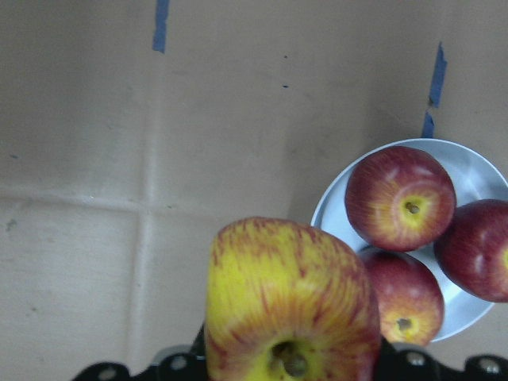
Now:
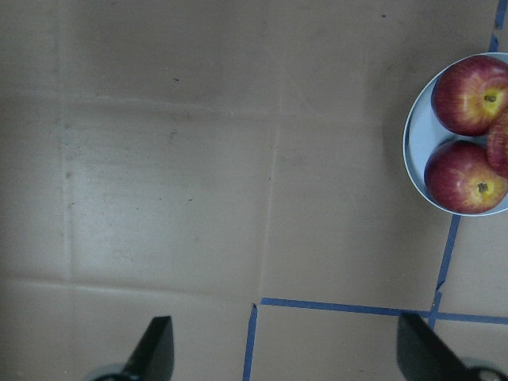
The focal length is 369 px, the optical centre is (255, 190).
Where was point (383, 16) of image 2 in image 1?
[285, 86]
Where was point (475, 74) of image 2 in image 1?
[390, 176]
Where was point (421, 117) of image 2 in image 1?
[334, 216]
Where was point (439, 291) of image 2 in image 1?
out of view
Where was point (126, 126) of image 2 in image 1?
out of view
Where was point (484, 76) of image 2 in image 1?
[401, 180]
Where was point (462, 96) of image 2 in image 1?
[373, 204]
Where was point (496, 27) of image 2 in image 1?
[430, 104]
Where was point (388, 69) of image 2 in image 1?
[292, 153]
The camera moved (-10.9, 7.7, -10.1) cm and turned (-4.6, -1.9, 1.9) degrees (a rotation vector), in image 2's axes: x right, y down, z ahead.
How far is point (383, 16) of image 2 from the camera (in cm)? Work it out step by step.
Match in image 1: (285, 86)
Lens distortion: small
With the camera's turn undone = (285, 86) rotated by (4.6, 1.9, -1.9) degrees = (294, 52)
Disparity in x = 294 - 383 = -89 px
Pixels from centre = 294 - 255 = 39 px
Depth = (focal length · move right - pixels from centre · move ahead) / disparity = (369 · (-10.9) - 39 · (-10.1)) / (-89) = (-4022.1 - (-393.9)) / (-89) = -3628.2 / (-89) = 40.8 cm
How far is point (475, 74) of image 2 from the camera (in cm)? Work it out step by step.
Match in image 1: (390, 176)
Lens distortion: small
With the camera's turn undone = (390, 176) rotated by (4.6, 1.9, -1.9) degrees = (404, 141)
Disparity in x = 404 - 475 = -71 px
Pixels from centre = 404 - 255 = 149 px
Depth = (focal length · move right - pixels from centre · move ahead) / disparity = (369 · (-10.9) - 149 · (-10.1)) / (-71) = (-4022.1 - (-1504.9)) / (-71) = -2517.2 / (-71) = 35.5 cm
